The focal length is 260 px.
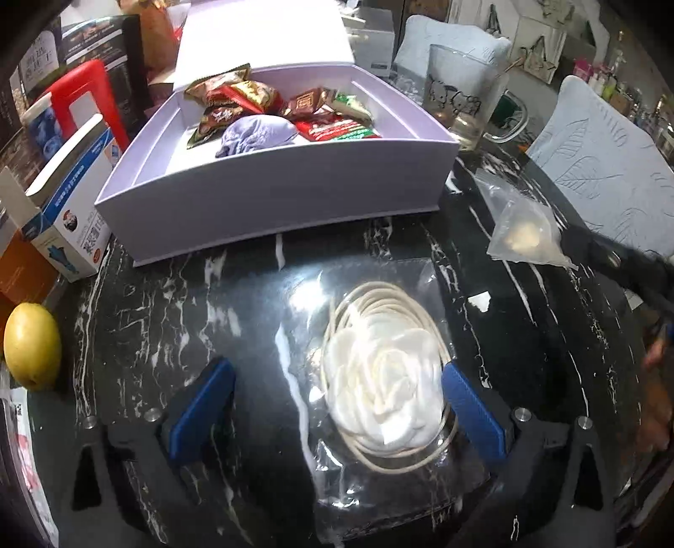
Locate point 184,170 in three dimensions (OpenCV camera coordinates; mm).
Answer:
(-73, -56, 100)

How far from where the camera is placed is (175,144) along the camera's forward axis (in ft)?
0.689

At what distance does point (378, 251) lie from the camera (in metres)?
0.153

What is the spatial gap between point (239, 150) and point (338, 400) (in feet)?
0.575

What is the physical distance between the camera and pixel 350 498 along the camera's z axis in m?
0.085

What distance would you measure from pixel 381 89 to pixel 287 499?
1.027 ft

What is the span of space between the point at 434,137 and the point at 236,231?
0.146 metres

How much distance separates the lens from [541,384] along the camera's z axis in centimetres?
11.1

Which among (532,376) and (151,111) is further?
(151,111)

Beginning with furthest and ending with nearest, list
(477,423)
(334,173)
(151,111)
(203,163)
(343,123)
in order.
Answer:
(151,111)
(343,123)
(334,173)
(203,163)
(477,423)

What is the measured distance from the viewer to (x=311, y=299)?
135 millimetres

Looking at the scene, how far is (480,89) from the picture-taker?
0.523 feet

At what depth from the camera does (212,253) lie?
147 millimetres

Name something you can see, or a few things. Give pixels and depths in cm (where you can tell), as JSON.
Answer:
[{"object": "white fabric flower", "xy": [386, 396], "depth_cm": 9.6}, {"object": "lilac box", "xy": [274, 202], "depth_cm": 13.6}, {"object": "counter", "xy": [177, 304], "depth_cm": 12.8}, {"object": "crumpled lilac cloth", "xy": [252, 135], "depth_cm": 16.4}, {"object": "yellow fruit", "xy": [31, 345]}]

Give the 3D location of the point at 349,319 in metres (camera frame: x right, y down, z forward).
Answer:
(0.006, 0.016, 0.124)

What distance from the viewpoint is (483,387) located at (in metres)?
0.082

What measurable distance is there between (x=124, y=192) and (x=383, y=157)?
141 mm

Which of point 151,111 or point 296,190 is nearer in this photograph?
point 296,190
